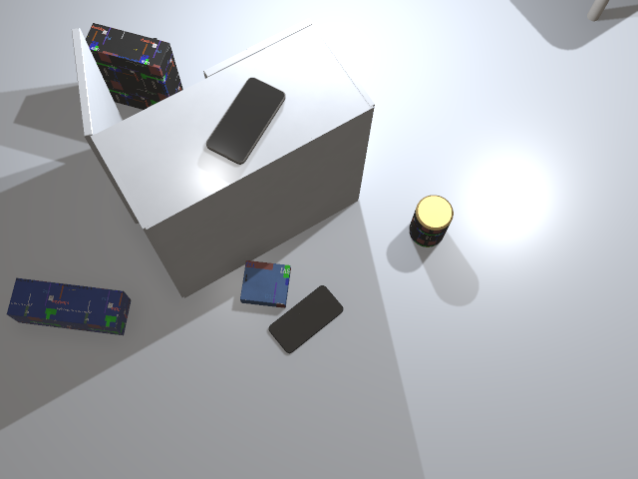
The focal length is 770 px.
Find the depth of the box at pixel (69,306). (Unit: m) 1.46
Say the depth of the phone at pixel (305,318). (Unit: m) 1.52
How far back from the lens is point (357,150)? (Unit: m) 1.36
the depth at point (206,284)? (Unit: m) 1.54
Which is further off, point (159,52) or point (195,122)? point (159,52)
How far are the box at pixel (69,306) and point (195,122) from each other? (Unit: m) 0.48
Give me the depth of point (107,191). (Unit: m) 1.61
